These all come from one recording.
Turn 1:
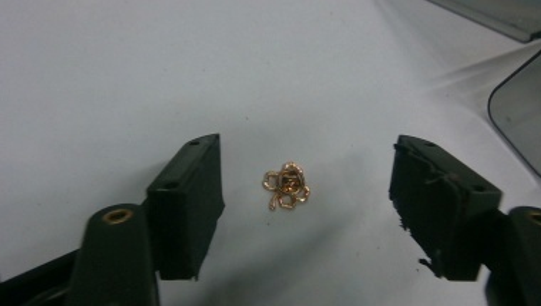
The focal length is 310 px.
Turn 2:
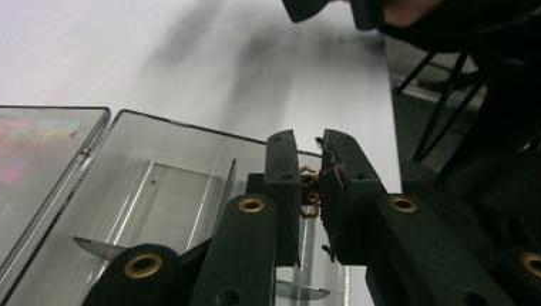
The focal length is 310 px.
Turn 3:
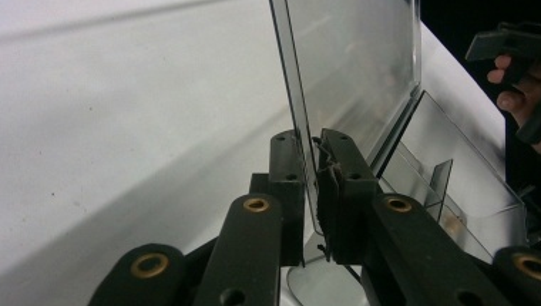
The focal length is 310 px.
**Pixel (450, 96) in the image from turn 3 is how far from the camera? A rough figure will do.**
Around 396 millimeters

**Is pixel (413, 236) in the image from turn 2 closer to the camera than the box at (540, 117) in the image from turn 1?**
Yes

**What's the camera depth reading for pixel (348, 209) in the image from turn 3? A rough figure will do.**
Around 77 millimeters

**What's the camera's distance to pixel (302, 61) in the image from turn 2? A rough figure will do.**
Around 268 millimeters

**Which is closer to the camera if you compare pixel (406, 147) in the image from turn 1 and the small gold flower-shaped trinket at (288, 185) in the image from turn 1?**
Pixel (406, 147) in the image from turn 1

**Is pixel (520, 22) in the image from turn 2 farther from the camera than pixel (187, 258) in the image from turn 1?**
Yes

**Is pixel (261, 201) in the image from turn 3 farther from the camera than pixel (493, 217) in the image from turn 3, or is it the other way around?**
Pixel (493, 217) in the image from turn 3

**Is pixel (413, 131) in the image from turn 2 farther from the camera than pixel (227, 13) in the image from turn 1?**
Yes

